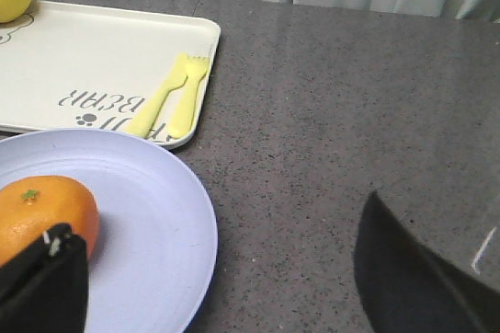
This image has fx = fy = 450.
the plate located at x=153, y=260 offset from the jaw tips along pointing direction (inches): 6.6
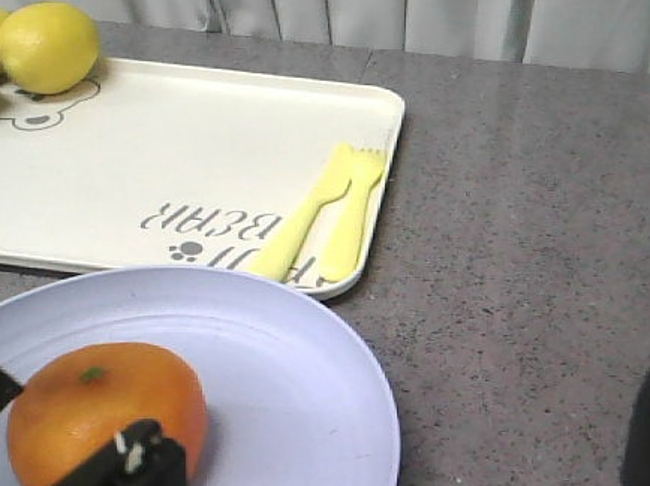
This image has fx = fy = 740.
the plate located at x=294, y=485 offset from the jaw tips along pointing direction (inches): 6.5
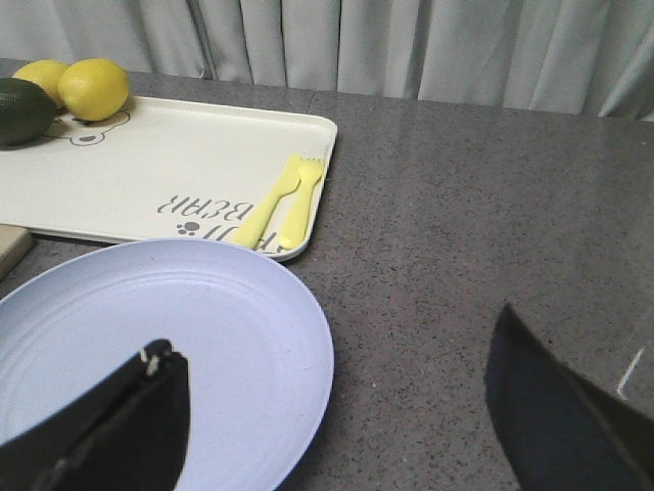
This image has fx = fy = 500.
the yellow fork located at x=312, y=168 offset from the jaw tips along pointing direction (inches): 16.0
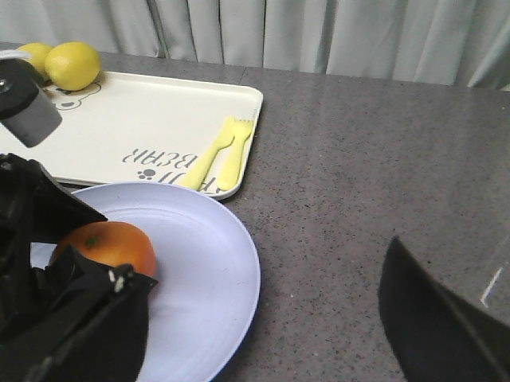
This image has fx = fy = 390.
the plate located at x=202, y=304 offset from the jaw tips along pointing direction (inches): 6.3
